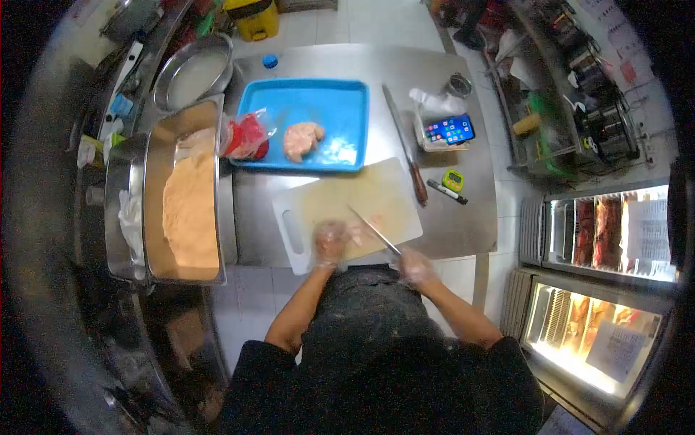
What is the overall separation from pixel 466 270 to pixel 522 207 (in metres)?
0.685

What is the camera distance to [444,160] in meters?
0.659

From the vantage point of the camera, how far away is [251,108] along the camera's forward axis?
1.934ft

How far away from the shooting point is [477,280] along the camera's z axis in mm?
1334

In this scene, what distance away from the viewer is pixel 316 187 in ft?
2.011

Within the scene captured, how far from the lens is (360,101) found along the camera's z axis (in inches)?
23.97

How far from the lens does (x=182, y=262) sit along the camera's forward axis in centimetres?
57.3

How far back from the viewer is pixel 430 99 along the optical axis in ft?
1.769

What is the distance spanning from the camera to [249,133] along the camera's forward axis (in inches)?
19.09

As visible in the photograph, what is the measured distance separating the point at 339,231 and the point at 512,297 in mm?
1513

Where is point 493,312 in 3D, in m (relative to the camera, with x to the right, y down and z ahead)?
(1.184, 0.770, 1.349)

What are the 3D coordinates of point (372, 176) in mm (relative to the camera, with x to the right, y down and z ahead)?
(78, -105, 606)

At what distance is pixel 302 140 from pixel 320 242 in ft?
0.917

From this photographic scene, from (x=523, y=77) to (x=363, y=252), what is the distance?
1.969m

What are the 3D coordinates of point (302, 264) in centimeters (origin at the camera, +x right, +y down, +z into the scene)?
(-11.6, 13.9, 61.4)

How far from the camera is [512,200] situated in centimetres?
139.7
